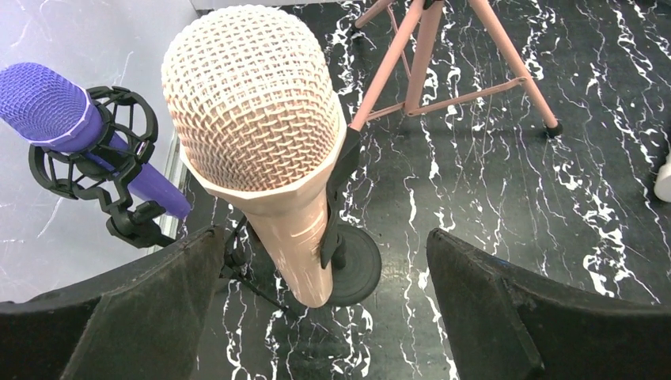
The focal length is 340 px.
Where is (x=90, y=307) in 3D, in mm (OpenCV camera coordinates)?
(-48, 23, 67)

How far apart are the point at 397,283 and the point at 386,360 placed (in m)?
0.094

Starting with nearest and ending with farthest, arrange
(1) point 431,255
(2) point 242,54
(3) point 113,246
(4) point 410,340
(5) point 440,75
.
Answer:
(2) point 242,54, (1) point 431,255, (4) point 410,340, (3) point 113,246, (5) point 440,75

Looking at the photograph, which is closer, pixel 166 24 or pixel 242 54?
pixel 242 54

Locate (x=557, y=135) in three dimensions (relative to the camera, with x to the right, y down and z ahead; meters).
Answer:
(0.338, -0.085, 0.502)

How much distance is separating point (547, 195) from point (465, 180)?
0.113 metres

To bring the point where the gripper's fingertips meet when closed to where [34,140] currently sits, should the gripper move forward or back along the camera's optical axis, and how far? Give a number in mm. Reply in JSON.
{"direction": "forward", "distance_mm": 70}

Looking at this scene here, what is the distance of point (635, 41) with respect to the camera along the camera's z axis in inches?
21.84

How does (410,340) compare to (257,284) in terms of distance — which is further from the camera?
(257,284)

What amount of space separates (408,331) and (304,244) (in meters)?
0.339

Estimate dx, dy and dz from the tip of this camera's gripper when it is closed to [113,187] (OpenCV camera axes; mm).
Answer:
(-175, -23, 130)

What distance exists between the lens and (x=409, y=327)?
0.431 metres

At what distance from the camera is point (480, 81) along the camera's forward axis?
1.815 ft

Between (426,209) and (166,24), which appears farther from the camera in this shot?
(166,24)

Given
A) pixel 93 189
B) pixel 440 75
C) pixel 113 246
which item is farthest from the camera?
pixel 440 75

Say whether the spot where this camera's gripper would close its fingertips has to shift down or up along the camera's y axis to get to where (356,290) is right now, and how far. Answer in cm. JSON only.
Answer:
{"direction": "down", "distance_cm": 11.0}

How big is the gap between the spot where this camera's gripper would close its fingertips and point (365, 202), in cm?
35.1

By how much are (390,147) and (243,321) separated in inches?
12.77

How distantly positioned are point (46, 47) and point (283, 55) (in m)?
0.421

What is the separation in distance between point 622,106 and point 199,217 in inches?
26.06

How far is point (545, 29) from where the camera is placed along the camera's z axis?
1.902ft

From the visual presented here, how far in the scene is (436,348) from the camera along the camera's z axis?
41.9cm

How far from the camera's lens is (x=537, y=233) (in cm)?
45.8

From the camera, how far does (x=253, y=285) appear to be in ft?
1.530

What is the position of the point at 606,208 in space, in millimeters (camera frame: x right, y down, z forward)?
(379, 21, 462)

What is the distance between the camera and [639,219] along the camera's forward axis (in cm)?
45.3

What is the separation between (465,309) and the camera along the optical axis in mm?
108
